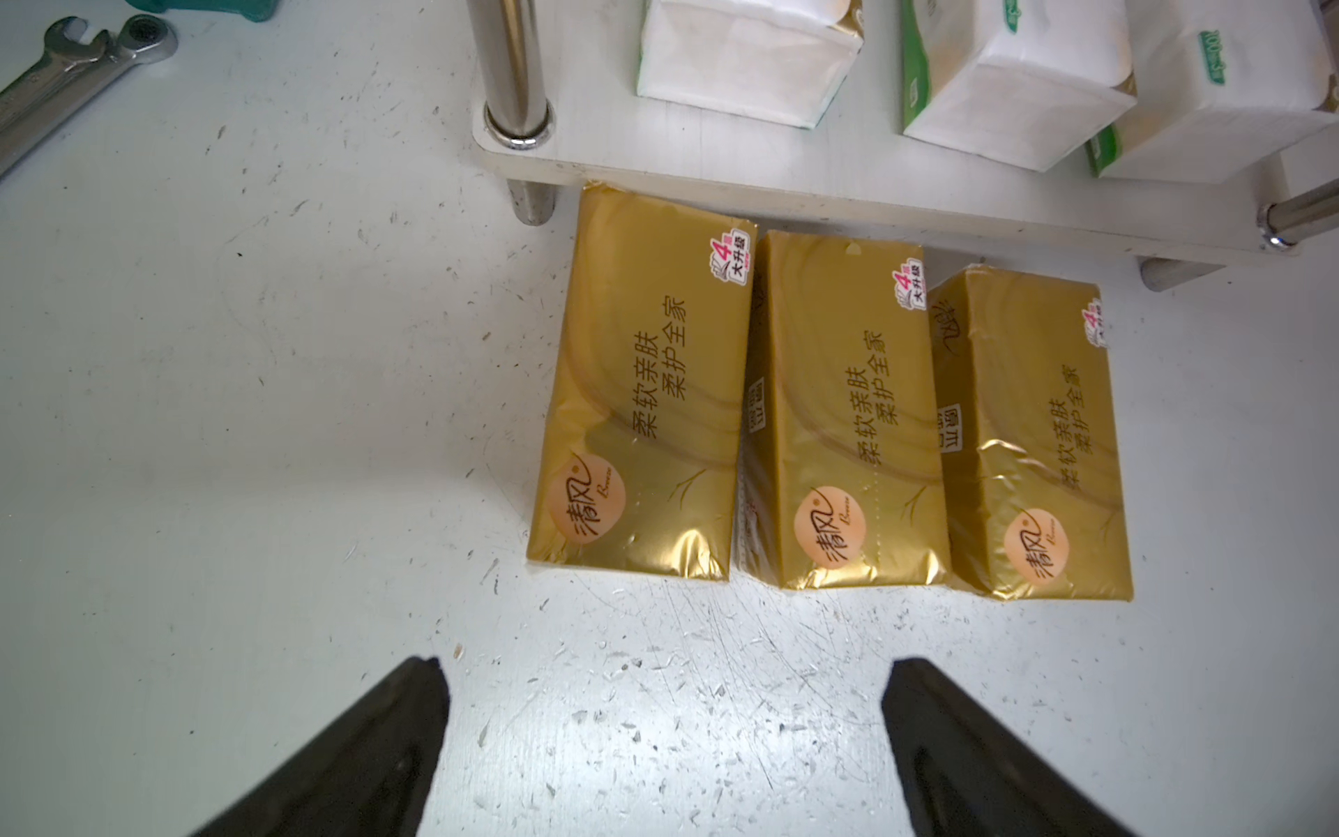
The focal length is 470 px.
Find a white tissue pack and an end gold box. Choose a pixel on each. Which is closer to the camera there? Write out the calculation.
White tissue pack: pixel (1015, 71), depth ~ 20.6 cm
End gold box: pixel (1020, 333), depth ~ 23.3 cm
Compare the depths: 20.6 < 23.3
Closer: white tissue pack
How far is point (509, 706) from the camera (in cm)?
22.9
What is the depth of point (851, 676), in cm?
26.3
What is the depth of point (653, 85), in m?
0.21
